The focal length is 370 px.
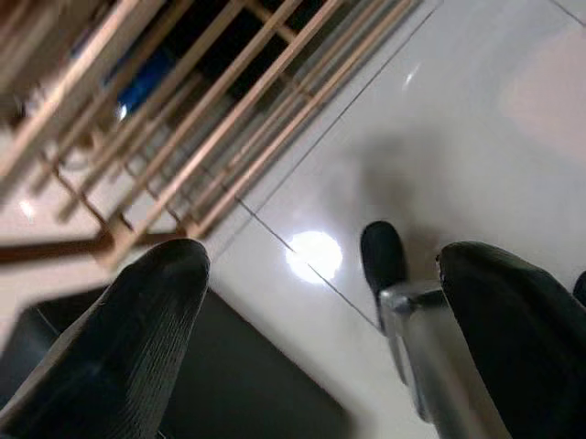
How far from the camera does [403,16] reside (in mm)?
600

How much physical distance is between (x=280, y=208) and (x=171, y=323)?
59.8 cm

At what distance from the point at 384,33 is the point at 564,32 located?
280 millimetres

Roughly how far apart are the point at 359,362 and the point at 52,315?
0.502m

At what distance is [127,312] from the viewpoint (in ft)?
0.208

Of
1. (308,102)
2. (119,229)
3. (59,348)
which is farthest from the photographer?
(308,102)

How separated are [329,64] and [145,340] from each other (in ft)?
1.968

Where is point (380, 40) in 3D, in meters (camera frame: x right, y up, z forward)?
(0.137, 0.292, 0.607)

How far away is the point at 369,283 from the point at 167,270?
0.596 m

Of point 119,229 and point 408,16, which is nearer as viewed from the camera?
point 119,229

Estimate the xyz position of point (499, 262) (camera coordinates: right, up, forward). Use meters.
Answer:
(0.044, -0.009, 0.081)

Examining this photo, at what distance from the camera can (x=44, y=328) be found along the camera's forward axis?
1.040 ft

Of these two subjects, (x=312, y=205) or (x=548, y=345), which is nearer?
(x=548, y=345)

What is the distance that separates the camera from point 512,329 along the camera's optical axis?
0.239 ft

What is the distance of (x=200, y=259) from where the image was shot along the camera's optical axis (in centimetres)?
9.4

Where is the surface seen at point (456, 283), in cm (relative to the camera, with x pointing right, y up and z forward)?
(4.0, -1.6, 9.3)

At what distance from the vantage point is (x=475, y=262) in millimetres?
87

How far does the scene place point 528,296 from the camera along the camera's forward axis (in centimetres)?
7.0

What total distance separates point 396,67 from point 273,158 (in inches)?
10.07

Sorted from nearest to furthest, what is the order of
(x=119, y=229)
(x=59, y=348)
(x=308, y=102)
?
(x=59, y=348), (x=119, y=229), (x=308, y=102)

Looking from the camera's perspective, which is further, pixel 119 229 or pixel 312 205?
pixel 312 205

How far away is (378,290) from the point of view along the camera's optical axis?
0.626 metres

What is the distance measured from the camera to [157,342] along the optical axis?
70 mm
